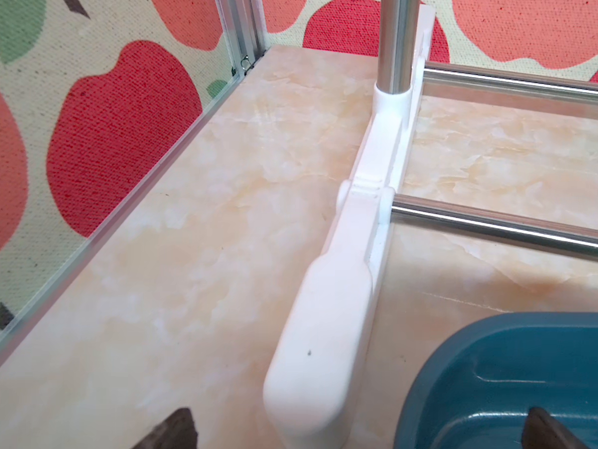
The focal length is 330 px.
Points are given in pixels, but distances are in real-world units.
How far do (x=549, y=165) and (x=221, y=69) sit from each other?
0.374 meters

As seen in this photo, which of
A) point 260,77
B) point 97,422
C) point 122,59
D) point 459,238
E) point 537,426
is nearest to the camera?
point 537,426

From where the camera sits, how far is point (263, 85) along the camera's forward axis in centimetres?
34.9

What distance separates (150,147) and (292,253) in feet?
0.689

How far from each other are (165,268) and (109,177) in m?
0.137

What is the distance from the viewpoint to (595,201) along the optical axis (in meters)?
0.206

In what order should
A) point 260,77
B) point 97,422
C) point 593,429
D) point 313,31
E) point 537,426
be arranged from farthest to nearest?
1. point 313,31
2. point 260,77
3. point 97,422
4. point 593,429
5. point 537,426

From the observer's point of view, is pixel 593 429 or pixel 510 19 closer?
pixel 593 429

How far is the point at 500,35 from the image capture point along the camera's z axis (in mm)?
329

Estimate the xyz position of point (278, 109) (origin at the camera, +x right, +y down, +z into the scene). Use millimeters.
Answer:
(-15, -99, 319)

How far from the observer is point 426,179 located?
0.791ft

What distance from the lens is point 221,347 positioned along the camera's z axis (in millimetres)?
183

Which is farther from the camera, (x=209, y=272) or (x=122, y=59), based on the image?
(x=122, y=59)

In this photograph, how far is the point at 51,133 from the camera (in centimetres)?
27.1

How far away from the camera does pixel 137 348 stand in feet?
0.625

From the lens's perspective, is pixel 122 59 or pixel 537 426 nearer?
pixel 537 426

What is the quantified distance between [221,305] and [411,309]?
4.23 inches

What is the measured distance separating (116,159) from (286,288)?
20.8 centimetres

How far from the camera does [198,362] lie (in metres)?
0.180

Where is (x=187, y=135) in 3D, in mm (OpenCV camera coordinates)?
(-114, -88, 389)

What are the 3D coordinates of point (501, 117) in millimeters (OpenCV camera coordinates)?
(185, -92, 277)

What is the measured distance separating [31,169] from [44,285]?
3.17 inches

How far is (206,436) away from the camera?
15.8 cm
